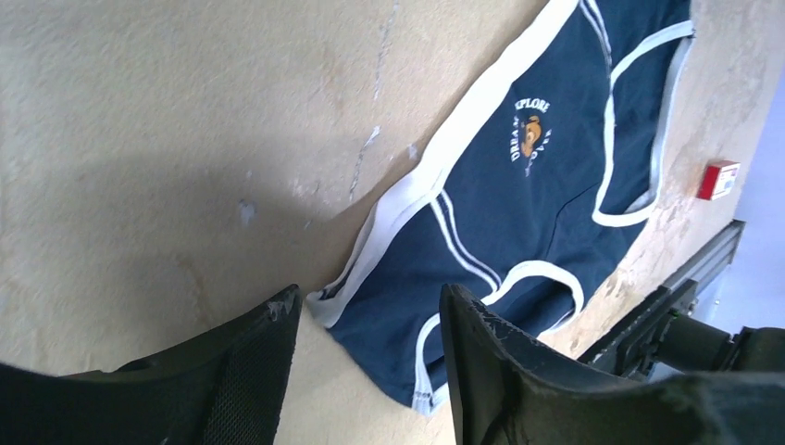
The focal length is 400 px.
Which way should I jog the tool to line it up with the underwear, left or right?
right
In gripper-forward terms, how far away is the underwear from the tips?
approx. 0.066 m
